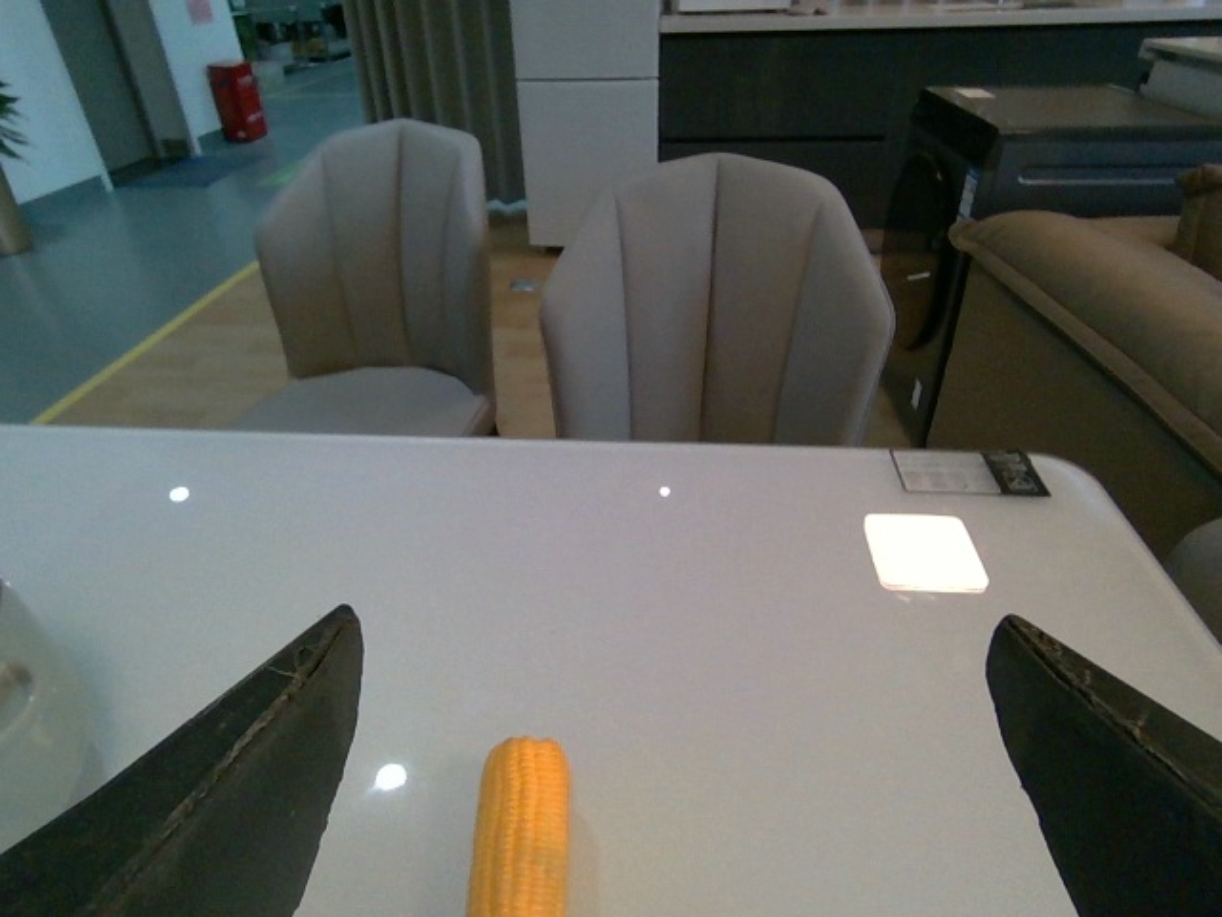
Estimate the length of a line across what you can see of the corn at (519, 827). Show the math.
Physical size ≈ 4.8 cm
Edge pixels: (476, 826), (568, 829)
Size in pixels = √((568 − 476)² + (829 − 826)²) = 92 px
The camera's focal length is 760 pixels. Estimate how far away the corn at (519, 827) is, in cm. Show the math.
Depth = focal length × physical size / size in pixels = 760 × 4.8 / 92 = 39.7 cm
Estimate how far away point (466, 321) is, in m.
1.432
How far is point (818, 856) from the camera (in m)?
0.434
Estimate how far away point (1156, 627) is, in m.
0.593
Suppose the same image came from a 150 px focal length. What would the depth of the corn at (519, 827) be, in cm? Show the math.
Depth = focal length × physical size / size in pixels = 150 × 4.8 / 92 = 7.8 cm
